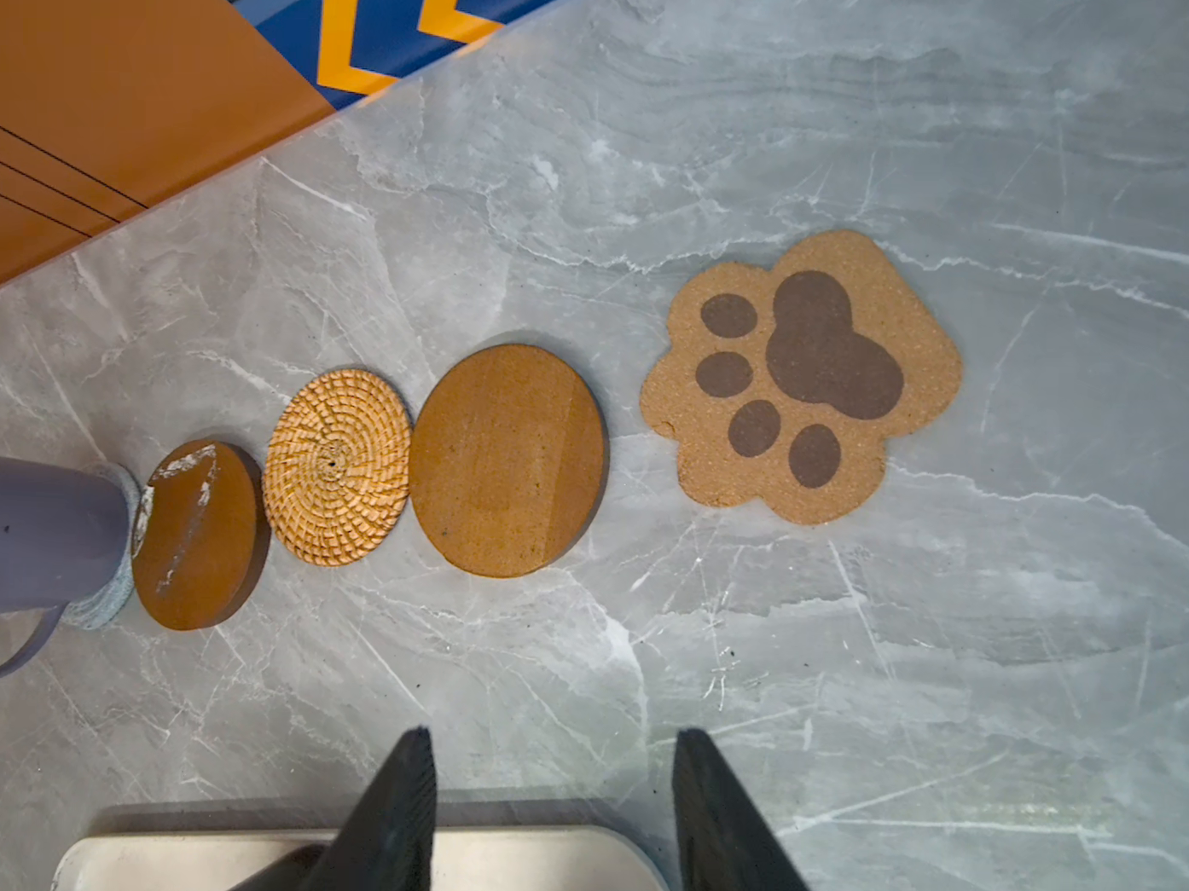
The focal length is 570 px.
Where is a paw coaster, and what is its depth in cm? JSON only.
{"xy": [813, 364], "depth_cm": 24.6}
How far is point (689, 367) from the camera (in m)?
0.265
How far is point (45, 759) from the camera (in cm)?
38.6
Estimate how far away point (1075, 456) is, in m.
0.212
